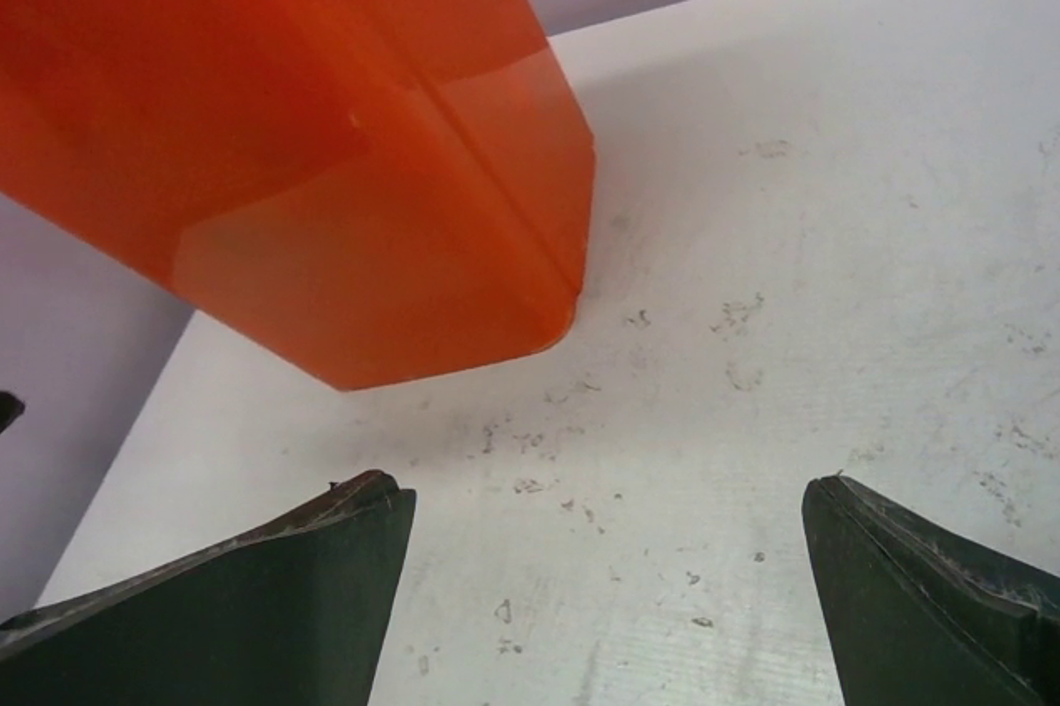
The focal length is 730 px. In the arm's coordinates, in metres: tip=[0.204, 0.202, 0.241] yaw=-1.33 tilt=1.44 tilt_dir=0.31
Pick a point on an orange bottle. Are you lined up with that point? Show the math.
Orange bottle: pixel (316, 154)
Spot straight below the gripper: (825, 684)
Error right in the image ≈ -0.176 m
Error up in the image ≈ 0.227 m
Image right, in the arm's axes = (cos(yaw), sin(yaw)) = (cos(-1.33), sin(-1.33)) = (0.238, -0.971)
Image up, in the arm's axes = (-sin(yaw), cos(yaw)) = (0.971, 0.238)
Move = error right · image right + error up · image up = -0.176 · (0.238, -0.971) + 0.227 · (0.971, 0.238) = (0.179, 0.225) m
Goal = tip + move = (0.204, 0.202) + (0.179, 0.225) = (0.383, 0.427) m
Length of the move = √(0.179² + 0.225²) = 0.288 m
Lined up (within 0.02 m)? 0.288 ≥ 0.02, so no
